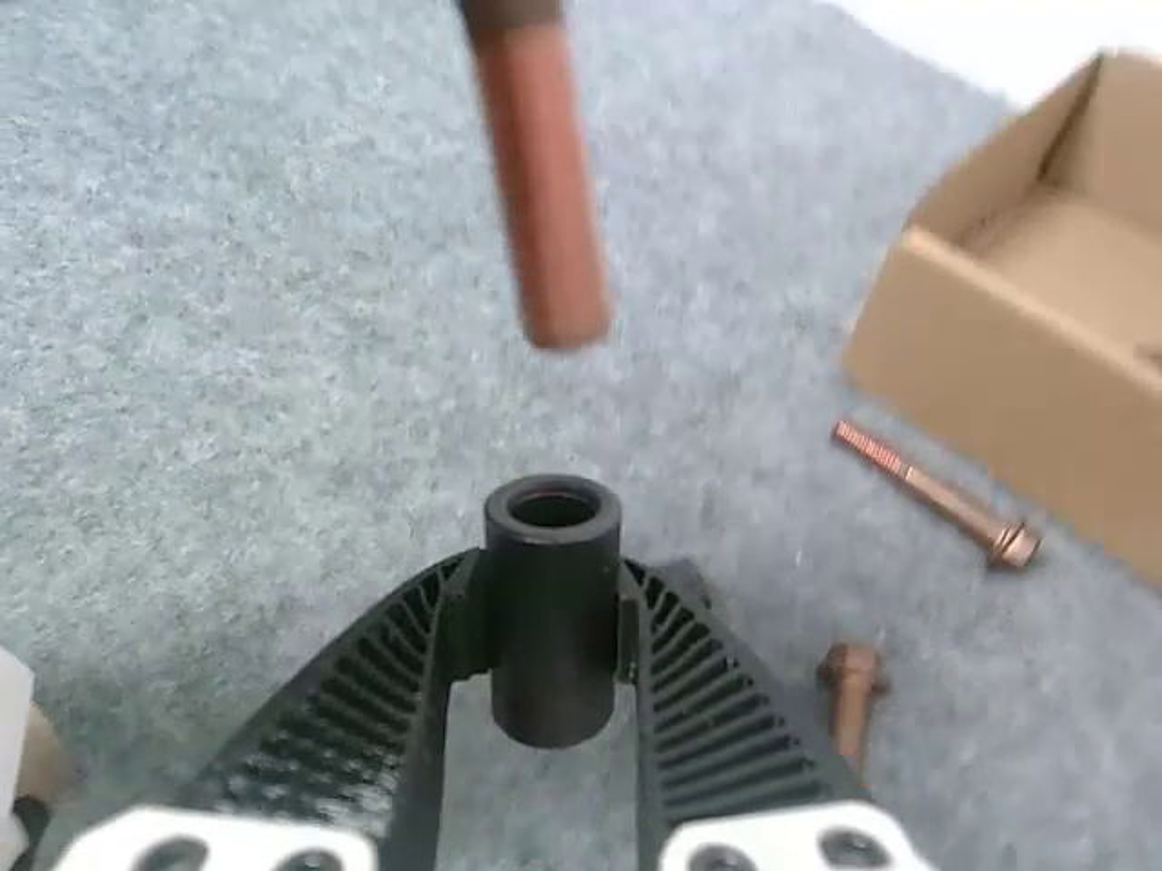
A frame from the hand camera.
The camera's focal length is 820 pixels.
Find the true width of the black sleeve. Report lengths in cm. 1.8
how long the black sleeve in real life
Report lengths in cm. 4.2
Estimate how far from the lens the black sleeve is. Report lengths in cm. 11.7
